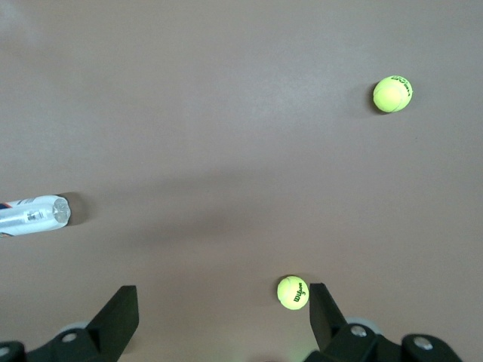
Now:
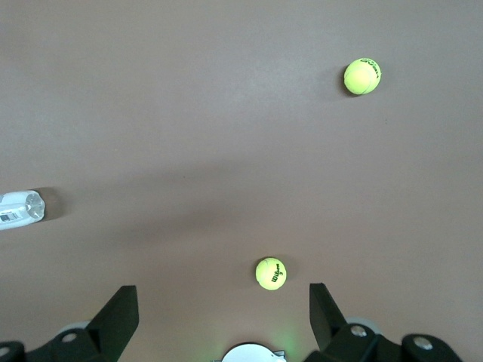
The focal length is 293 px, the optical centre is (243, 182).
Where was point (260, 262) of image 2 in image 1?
[282, 280]
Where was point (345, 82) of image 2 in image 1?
[374, 99]
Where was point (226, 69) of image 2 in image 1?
[253, 85]
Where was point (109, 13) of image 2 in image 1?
[142, 30]
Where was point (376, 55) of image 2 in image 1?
[408, 73]
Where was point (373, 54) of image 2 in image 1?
[404, 72]
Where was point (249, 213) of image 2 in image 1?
[272, 229]
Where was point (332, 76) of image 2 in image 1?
[361, 93]
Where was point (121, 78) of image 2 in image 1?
[150, 93]
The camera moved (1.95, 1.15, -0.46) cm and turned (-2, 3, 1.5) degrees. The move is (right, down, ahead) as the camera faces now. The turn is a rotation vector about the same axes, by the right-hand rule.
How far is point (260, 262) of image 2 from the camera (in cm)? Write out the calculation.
Same point in image 1: (282, 280)
Lens distortion: small
Corrected for the turn = (282, 280) rotated by (2, -3, -1.5) degrees = (269, 267)
Parallax in x = 269 - 260 = 9 px, too small to triangulate
Depth ≈ 66.3 cm
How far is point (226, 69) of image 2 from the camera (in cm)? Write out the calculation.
Same point in image 1: (253, 85)
Lens distortion: small
Corrected for the turn = (253, 85) rotated by (2, -3, -1.5) degrees = (235, 74)
Parallax in x = 235 - 226 = 9 px, too small to triangulate
Depth ≈ 58.8 cm
